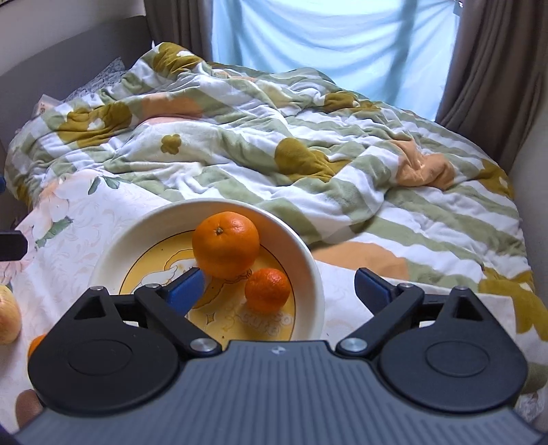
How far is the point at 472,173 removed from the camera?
24.94 inches

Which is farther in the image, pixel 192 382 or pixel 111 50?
pixel 111 50

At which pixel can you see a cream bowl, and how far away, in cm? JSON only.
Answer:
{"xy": [310, 260], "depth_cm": 19.8}

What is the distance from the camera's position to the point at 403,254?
16.64 inches

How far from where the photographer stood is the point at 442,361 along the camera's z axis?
0.141ft

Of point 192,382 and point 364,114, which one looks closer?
point 192,382

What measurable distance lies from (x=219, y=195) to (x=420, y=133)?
74.1 centimetres

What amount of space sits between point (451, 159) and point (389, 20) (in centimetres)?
76.7

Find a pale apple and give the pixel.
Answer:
(7,318)

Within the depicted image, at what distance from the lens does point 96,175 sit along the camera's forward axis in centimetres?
32.3

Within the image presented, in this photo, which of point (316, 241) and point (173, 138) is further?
point (173, 138)

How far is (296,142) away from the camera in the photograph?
0.606 m

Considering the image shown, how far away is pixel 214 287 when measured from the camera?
0.687ft

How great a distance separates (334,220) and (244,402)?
42.4cm

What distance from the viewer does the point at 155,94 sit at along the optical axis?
751 mm

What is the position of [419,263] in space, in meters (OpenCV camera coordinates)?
(0.253, 0.094, 0.398)

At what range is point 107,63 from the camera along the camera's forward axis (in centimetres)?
98.1

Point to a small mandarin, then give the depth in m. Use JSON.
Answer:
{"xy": [267, 290], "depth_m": 0.183}

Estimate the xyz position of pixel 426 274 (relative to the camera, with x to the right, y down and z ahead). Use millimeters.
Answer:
(256, 109, 376)

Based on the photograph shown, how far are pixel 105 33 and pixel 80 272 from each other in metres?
1.408
